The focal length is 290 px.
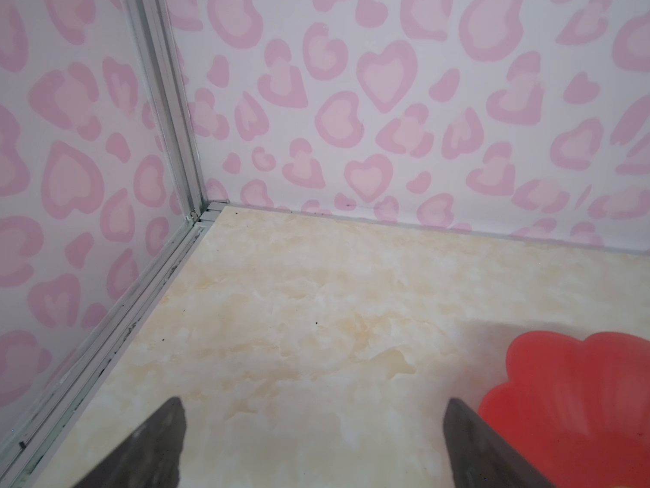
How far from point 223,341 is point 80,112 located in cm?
27.3

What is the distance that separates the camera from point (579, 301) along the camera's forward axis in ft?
1.179

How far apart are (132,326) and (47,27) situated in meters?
0.286

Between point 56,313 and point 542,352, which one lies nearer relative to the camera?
point 542,352

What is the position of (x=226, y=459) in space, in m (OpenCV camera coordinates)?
(-0.076, 0.155, 0.216)

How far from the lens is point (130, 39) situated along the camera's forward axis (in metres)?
0.350

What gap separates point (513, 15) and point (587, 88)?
4.90 inches

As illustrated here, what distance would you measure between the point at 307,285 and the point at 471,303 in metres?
0.195

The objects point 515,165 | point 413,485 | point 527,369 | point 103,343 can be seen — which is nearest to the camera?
point 413,485

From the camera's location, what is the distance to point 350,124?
41.5 cm

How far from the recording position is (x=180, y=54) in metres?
0.391

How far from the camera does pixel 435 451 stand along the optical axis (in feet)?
0.755

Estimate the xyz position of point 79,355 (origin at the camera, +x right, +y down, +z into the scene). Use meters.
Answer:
(-0.284, 0.121, 0.319)

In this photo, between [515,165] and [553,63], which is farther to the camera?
[515,165]

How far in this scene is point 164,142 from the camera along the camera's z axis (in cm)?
42.6

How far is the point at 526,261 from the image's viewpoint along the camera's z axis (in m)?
0.408

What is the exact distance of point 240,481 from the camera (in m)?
0.207

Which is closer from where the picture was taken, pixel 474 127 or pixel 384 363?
pixel 384 363

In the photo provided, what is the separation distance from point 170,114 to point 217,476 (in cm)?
41.4

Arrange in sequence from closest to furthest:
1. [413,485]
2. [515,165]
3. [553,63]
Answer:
[413,485] → [553,63] → [515,165]

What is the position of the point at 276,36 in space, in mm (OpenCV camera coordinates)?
(-61, -244, 366)

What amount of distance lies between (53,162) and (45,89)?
62 millimetres

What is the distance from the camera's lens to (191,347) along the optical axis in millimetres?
284
